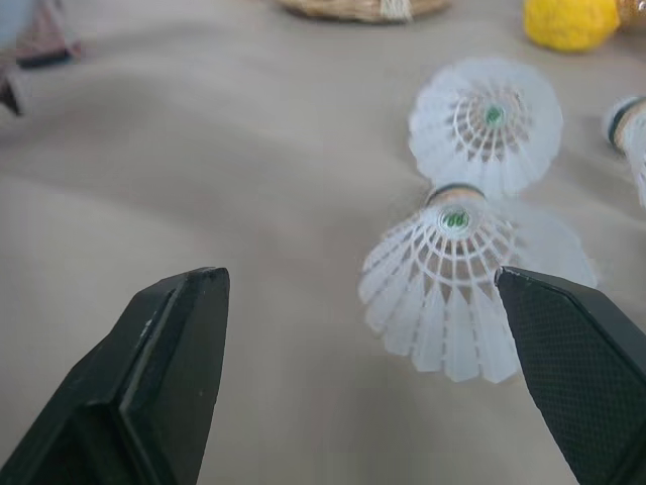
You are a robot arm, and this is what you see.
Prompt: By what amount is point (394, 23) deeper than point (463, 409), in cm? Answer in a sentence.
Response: Measured from the camera, point (394, 23) sits behind point (463, 409) by 26.7 centimeters.

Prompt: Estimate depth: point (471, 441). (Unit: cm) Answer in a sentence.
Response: The distance from the camera to point (471, 441) is 9.7 centimeters.

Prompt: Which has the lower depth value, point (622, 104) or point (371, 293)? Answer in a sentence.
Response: Looking at point (622, 104) and point (371, 293), the camera sits closer to point (371, 293).

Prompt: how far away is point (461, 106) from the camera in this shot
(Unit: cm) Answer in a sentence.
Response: Point (461, 106) lies at roughly 20.5 centimeters from the camera.

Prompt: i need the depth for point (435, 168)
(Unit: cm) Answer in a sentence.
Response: The range from the camera to point (435, 168) is 20.3 centimeters.

